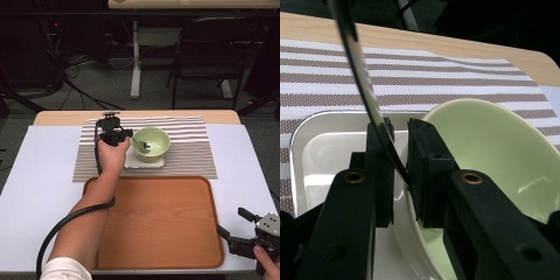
Let me know the depth of the green bowl @ x=496, y=158. (in cm)
19.3
So which is further, the surface at x=476, y=135 or the surface at x=529, y=118?
surface at x=529, y=118
Compute the depth difference, the surface at x=430, y=48 minus the surface at x=323, y=163. (in cm)
15.9
Is the surface at x=393, y=79 nearer to the point the photo was taken from than the surface at x=436, y=141? Yes or no?
No
